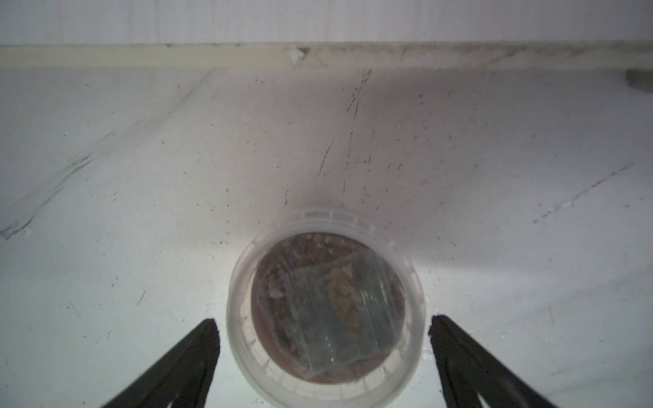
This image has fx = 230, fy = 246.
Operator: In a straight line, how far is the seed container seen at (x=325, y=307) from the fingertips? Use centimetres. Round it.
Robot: 2
